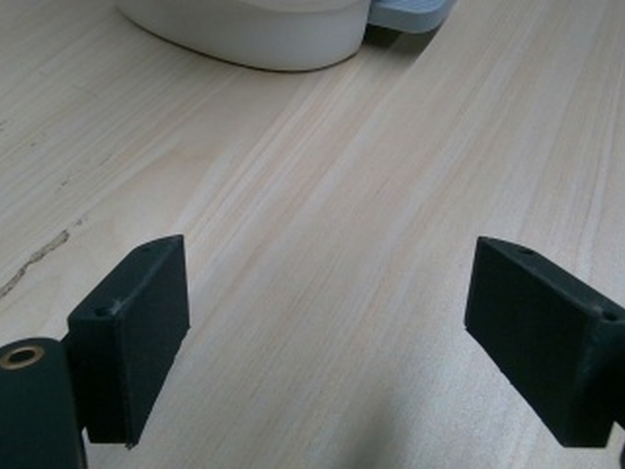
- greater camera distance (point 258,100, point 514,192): Point 258,100
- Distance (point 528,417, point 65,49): 11.4 inches
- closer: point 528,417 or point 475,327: Point 475,327
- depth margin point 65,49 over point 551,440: 4.3 inches
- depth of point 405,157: 7.7 inches
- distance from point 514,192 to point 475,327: 4.2 inches
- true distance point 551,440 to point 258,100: 7.3 inches
